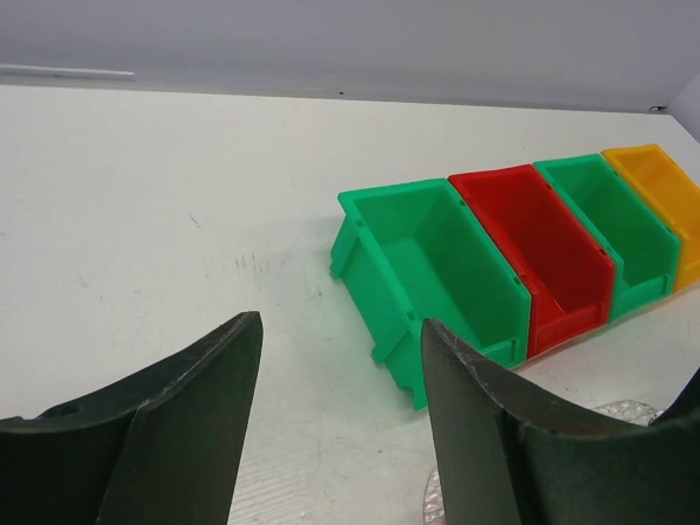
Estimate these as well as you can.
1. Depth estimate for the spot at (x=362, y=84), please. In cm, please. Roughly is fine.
It's roughly 66 cm from the lens.
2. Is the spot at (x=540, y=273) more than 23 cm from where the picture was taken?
Yes
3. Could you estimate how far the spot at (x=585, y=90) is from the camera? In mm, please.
I'd estimate 816 mm.
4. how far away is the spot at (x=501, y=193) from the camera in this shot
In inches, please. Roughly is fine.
About 20 in.
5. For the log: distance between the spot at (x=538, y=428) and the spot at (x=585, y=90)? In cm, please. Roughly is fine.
Estimated: 91 cm.
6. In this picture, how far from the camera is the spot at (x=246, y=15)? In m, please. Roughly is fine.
Close to 0.53 m.
